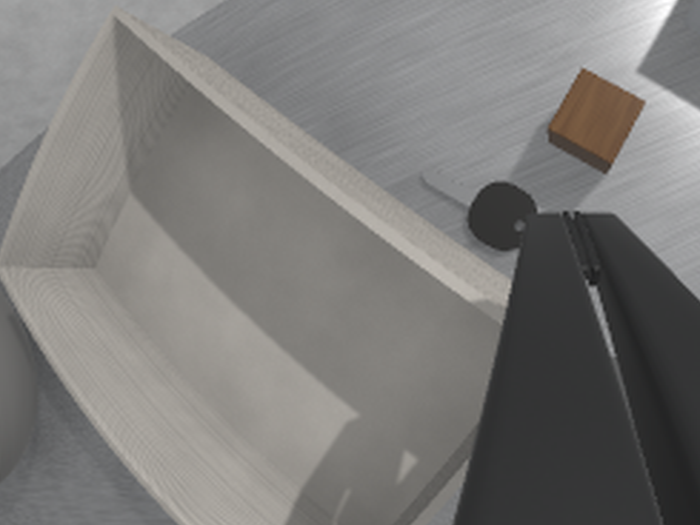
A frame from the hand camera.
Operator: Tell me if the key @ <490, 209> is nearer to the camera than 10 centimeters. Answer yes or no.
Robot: no
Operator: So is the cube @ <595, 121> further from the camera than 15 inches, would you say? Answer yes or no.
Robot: no
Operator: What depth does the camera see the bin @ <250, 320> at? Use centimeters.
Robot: 24.1 centimeters
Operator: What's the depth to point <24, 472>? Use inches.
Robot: 13.5 inches
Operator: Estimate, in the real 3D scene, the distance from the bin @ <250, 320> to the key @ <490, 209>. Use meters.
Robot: 0.121 meters
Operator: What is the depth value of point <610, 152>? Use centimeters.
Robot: 15.6 centimeters
